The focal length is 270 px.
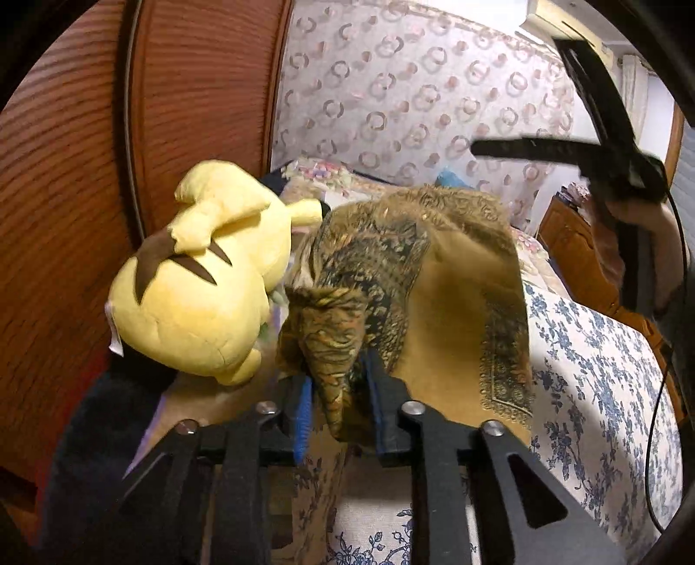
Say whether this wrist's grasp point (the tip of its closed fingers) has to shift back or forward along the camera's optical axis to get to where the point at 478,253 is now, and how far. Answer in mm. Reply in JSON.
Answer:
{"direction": "forward", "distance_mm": 72}

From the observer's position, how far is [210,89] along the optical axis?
0.476 metres

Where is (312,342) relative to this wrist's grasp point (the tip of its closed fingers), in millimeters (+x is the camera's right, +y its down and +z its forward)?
(-11, -16, -27)

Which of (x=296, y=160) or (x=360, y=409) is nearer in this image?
(x=360, y=409)

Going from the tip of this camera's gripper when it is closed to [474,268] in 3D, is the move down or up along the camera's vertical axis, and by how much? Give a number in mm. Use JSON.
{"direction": "up", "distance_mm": 54}

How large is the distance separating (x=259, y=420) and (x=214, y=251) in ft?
1.063

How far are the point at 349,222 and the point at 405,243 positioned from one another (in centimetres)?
5.5

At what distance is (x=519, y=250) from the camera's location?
104.6 cm

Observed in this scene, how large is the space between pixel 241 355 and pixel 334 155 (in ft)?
5.736

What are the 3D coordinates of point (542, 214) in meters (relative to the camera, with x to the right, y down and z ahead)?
(1.609, -0.631, 1.642)

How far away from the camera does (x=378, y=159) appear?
67.28 inches

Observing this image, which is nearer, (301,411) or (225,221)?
(301,411)

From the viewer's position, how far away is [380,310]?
13.2 centimetres

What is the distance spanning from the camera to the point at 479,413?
0.114m

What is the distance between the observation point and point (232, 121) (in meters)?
0.649

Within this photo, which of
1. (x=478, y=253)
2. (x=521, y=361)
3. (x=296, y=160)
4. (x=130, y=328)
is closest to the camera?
(x=521, y=361)

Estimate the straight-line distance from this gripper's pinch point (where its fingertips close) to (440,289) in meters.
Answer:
0.085

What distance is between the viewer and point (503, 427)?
64 millimetres

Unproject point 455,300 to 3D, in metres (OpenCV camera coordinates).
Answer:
(0.075, 0.005, 0.166)

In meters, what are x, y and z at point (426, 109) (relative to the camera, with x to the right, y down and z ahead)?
(0.568, -1.224, 1.426)

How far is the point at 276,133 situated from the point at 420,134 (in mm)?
1018

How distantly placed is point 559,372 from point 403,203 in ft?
0.778

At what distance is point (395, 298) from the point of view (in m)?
0.143

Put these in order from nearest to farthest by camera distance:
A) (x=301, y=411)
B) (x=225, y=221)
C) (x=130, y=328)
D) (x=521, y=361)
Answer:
(x=301, y=411) → (x=521, y=361) → (x=130, y=328) → (x=225, y=221)

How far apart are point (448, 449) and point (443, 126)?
1.959m

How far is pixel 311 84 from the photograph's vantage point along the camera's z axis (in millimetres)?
1397

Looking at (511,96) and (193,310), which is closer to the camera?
(193,310)
